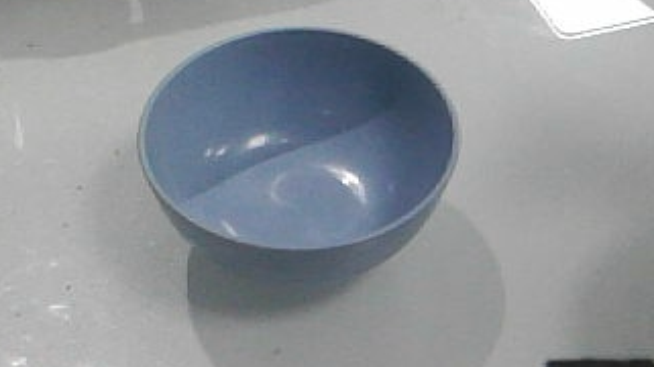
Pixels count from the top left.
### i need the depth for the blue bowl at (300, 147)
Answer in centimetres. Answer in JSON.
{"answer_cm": 47.9}

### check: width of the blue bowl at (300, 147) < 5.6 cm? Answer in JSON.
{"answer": false}

